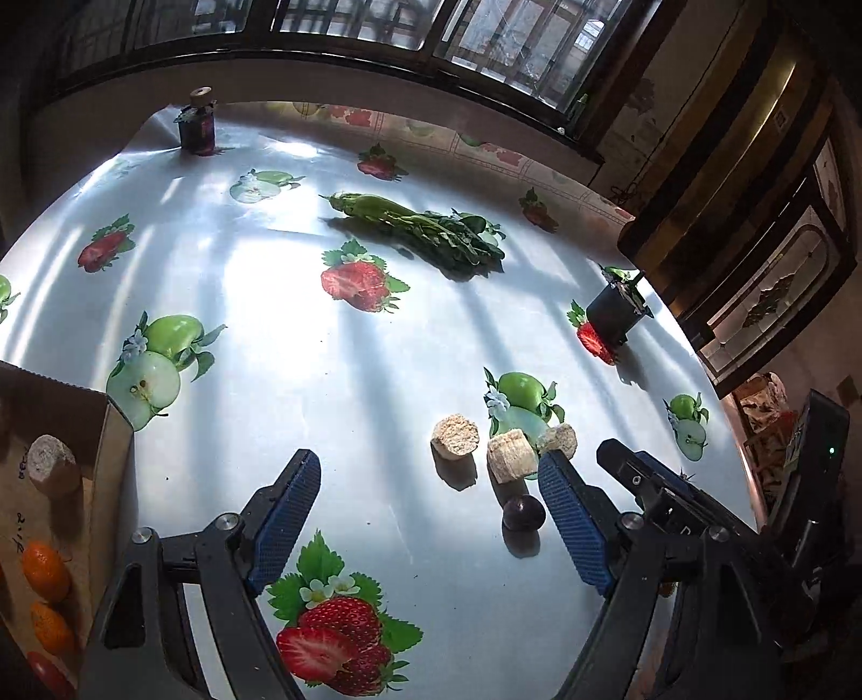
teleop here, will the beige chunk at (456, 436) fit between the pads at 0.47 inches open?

No.

